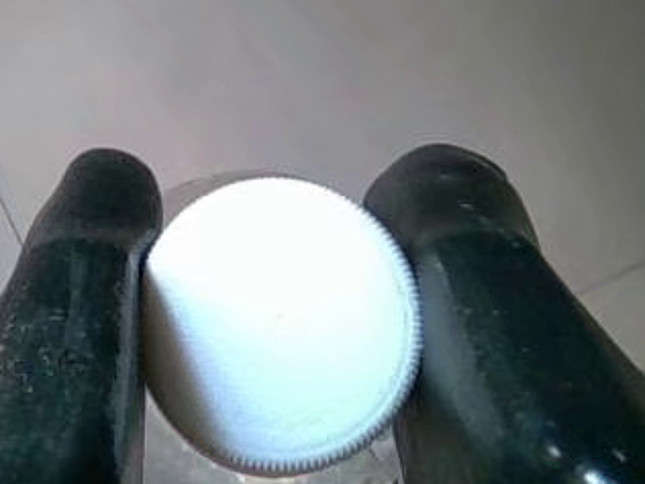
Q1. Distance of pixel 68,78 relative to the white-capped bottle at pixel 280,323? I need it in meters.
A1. Estimated: 0.62 m.

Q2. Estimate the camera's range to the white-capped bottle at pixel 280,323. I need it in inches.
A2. 3 in, roughly.

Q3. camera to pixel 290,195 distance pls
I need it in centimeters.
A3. The depth is 8 cm.

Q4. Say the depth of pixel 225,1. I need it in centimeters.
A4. Close to 64 cm.

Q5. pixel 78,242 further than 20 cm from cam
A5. nope

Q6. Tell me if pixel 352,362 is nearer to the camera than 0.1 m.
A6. yep

